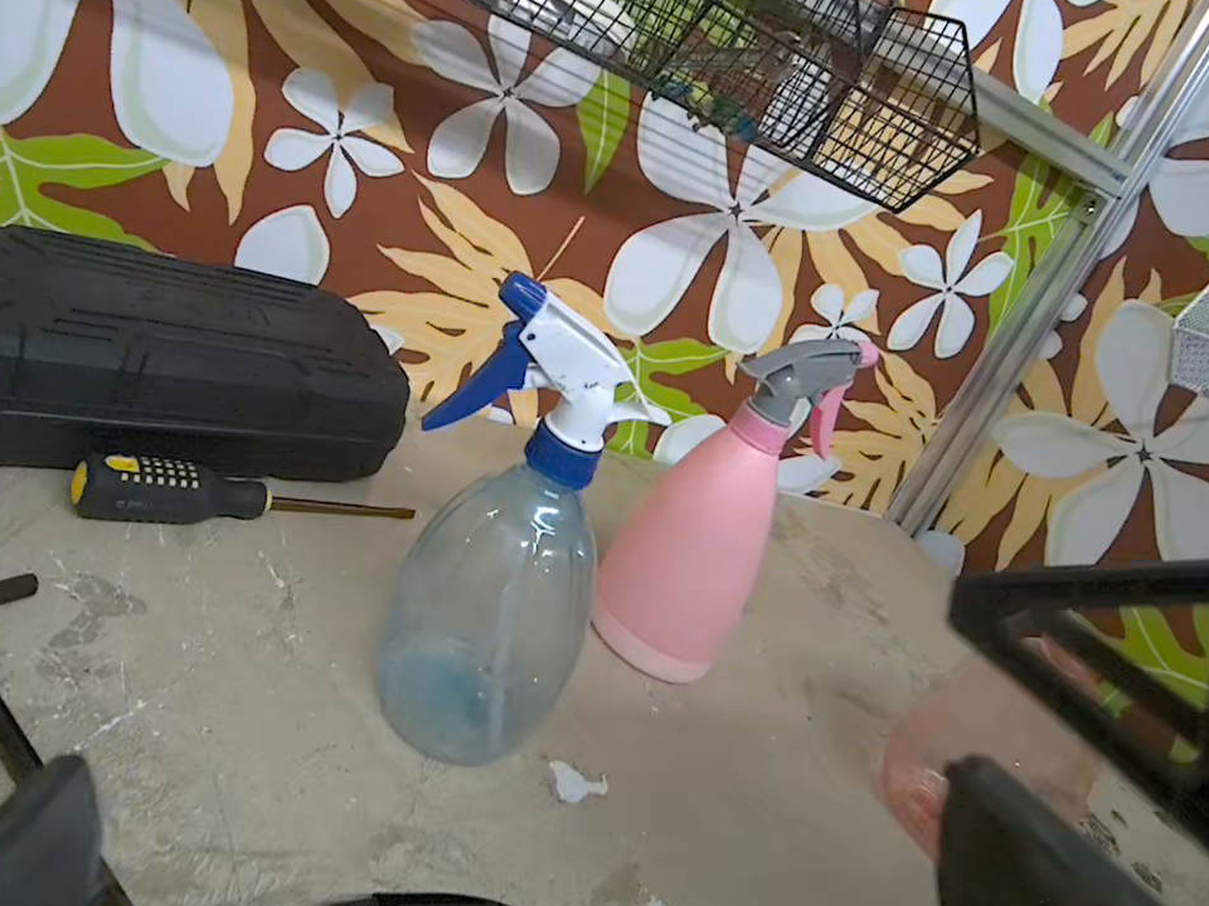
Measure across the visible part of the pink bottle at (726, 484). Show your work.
Physical size ≈ 19.6 cm
Endpoints: (631, 664), (803, 341)
Size in pixels = sqrt((803 - 631)^2 + (664 - 341)^2) = 366 px
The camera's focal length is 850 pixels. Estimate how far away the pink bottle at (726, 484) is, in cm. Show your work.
Depth = focal length * physical size / size in pixels = 850 * 19.6 / 366 = 45.5 cm
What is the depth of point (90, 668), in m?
0.332
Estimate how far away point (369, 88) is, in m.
0.595
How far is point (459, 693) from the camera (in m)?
0.355
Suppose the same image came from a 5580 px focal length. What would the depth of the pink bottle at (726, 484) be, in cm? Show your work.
Depth = focal length * physical size / size in pixels = 5580 * 19.6 / 366 = 298.8 cm
